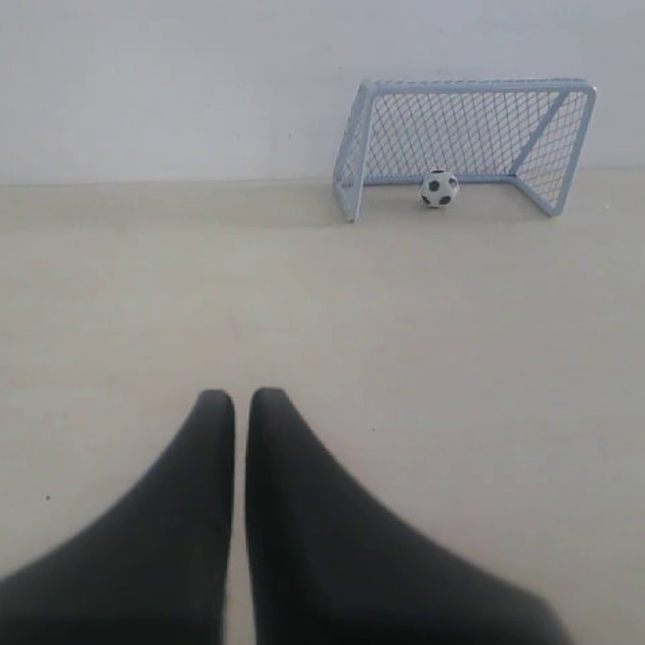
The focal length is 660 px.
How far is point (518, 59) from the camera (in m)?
0.671
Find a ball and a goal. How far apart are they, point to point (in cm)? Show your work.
Ball: at (436, 187), depth ≈ 63.5 cm
Goal: at (468, 88), depth ≈ 61.1 cm
Offset in the image plane ≈ 8.9 cm
Depth offset = 63.5 - 61.1 = 2.4 cm
Straight-line distance = √(offset in the image plane² + depth offset²) = √(8.9² + 2.4²) = 9.2 cm
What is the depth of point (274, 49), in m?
0.638
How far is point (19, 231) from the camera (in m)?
0.606
